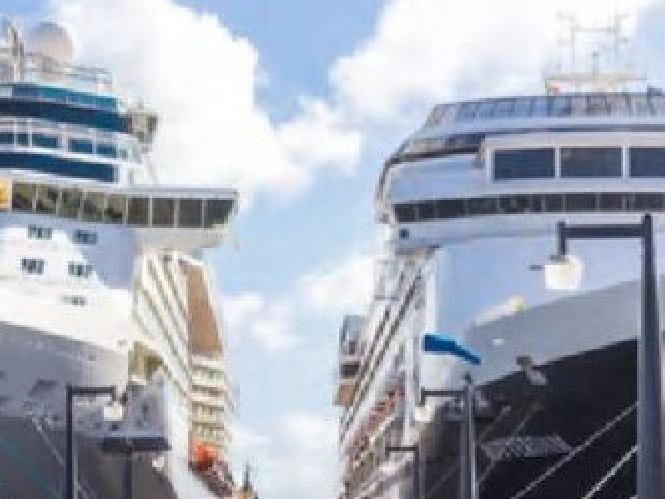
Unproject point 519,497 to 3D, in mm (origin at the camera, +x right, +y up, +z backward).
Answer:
(3084, -4092, -31587)

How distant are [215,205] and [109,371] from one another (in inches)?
262

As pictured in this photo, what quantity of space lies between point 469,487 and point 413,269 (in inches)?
743

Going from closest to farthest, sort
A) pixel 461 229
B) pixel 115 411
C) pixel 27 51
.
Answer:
pixel 115 411 < pixel 461 229 < pixel 27 51

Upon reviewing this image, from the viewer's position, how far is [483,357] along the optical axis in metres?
29.6

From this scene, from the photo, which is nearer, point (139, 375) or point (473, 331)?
point (473, 331)

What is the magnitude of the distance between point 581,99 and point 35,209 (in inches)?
492

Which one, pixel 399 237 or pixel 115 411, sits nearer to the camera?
pixel 115 411

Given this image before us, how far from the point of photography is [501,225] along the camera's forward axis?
3625cm

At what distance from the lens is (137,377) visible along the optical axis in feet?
122

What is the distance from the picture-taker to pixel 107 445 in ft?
108

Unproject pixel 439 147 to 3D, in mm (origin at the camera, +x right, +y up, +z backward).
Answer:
(2258, 2154, -40502)

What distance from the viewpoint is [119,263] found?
36.3 m

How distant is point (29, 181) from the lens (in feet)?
117

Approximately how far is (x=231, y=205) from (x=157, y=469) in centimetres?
545

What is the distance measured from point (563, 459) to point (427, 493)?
7.32 metres

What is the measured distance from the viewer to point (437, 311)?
1377 inches

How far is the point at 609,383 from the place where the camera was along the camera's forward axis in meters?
27.7

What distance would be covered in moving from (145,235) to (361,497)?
2716 cm

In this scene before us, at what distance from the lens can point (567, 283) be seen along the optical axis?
13.1 m

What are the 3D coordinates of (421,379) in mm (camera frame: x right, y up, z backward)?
(1668, -2438, -35882)

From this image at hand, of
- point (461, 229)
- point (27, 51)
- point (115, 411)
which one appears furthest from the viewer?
point (27, 51)

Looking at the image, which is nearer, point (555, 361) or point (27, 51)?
point (555, 361)
